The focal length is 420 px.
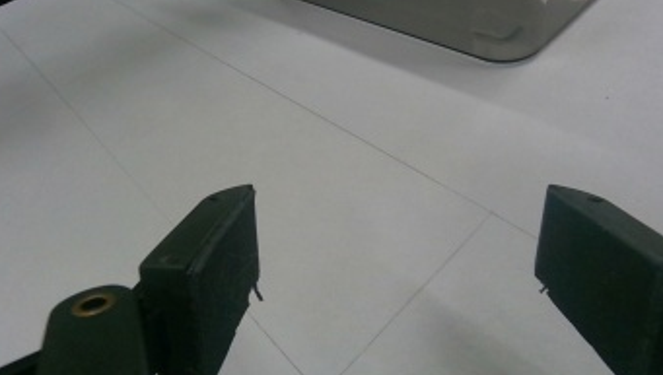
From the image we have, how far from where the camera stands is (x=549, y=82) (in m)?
0.202

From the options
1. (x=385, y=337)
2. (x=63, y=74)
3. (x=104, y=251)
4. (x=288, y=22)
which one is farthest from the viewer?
(x=63, y=74)

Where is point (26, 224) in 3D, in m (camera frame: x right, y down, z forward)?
(-0.158, 0.019, 0.228)

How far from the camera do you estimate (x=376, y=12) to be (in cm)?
27.0

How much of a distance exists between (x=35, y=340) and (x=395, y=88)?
20.0cm

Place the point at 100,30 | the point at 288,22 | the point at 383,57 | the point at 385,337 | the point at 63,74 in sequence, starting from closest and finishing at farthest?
the point at 385,337 < the point at 383,57 < the point at 288,22 < the point at 63,74 < the point at 100,30

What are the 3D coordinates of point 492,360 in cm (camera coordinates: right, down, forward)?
(5.1, 5.5, 12.9)

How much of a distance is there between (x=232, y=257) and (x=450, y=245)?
0.326 feet

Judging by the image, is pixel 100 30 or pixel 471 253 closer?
pixel 471 253

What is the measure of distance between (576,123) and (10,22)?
50.0 cm

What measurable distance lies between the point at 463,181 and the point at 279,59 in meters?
0.154

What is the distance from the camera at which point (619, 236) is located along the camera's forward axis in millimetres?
70

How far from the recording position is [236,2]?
1.136 ft

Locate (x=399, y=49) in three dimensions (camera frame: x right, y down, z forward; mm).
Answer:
(41, -82, 249)

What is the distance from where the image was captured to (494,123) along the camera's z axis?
19.4 cm

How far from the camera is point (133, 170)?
0.775 feet

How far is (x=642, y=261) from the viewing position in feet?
0.209

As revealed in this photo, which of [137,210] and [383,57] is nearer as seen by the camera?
[137,210]

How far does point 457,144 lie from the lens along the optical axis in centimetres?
19.0

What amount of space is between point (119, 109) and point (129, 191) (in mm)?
81

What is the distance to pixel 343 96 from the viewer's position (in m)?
0.234

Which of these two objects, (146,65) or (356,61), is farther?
(146,65)

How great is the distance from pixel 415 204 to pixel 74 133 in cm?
22.3
